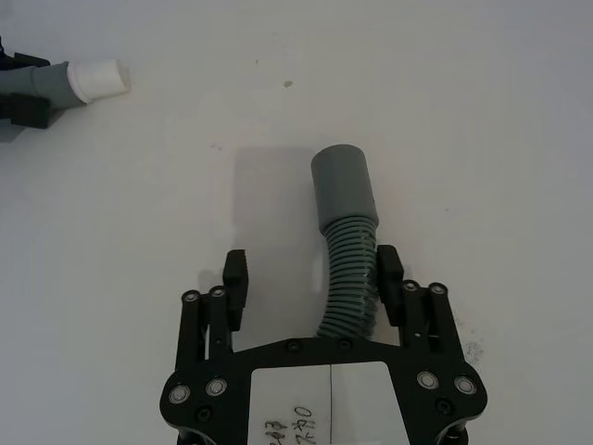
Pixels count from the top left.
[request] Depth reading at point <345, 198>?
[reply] 15.7 cm
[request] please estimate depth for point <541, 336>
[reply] 15.4 cm
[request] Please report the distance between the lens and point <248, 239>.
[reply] 17.5 cm
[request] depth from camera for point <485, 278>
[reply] 16.4 cm
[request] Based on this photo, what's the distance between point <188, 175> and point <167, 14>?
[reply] 12.3 cm
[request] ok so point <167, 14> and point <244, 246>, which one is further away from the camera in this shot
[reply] point <167, 14>
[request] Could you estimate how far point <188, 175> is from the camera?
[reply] 18.9 cm
